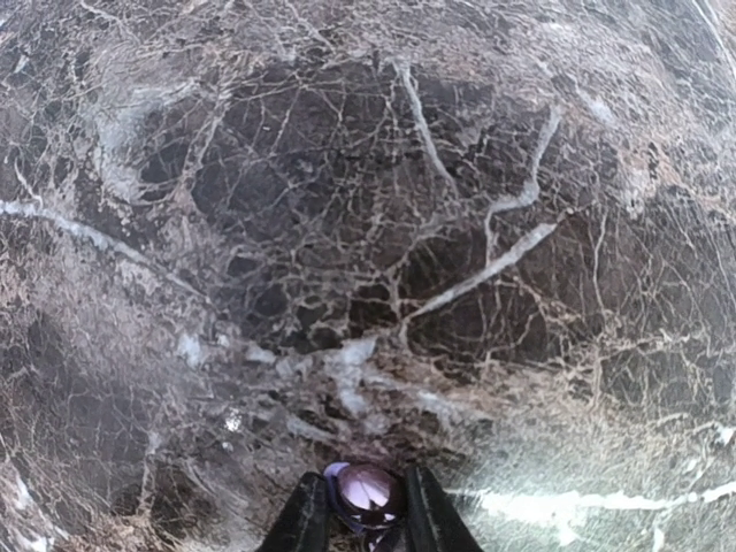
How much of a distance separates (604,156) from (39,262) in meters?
0.176

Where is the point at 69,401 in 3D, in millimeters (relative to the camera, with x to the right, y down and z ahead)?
(-93, 40, 99)

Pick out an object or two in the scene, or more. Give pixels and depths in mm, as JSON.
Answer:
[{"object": "glossy purple earbud", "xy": [368, 493], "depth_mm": 82}]

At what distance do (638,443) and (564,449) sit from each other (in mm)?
28

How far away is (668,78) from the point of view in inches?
3.60

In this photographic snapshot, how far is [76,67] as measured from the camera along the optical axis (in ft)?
0.327

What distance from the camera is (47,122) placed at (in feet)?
0.328

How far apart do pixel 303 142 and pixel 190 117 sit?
0.034m

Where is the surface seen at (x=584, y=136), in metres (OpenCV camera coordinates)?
(0.063, -0.040, 0.093)

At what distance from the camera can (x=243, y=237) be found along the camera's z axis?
0.317 feet

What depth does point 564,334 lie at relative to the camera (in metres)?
0.093

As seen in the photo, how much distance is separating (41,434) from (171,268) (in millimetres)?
83

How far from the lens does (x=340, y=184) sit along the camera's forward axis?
0.314 feet

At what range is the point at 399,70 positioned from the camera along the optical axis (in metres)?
0.095

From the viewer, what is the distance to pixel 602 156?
0.093m
